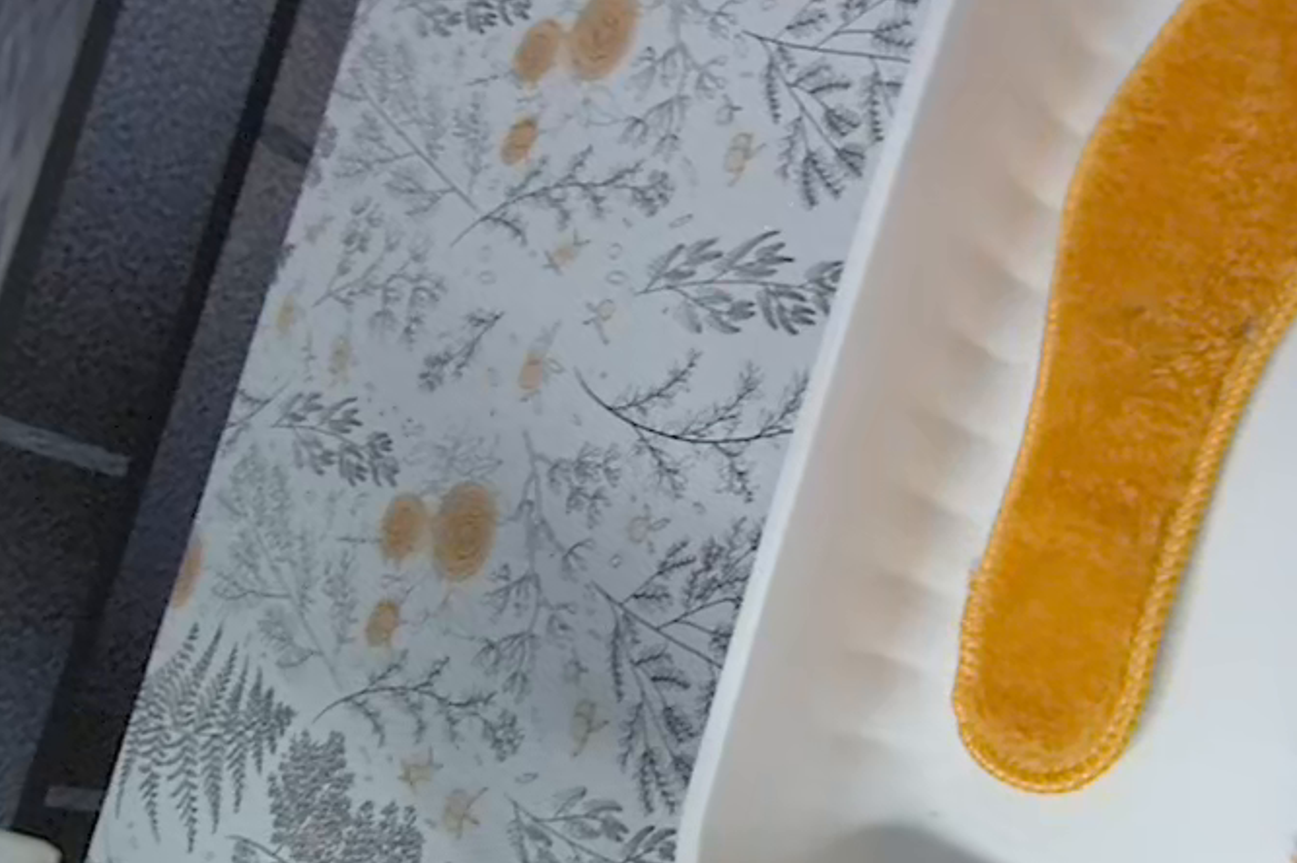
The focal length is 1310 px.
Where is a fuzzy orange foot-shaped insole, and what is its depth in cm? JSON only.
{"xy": [1235, 142], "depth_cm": 35.1}
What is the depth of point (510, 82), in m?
0.575
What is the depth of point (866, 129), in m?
0.445
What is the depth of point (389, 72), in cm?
63.9
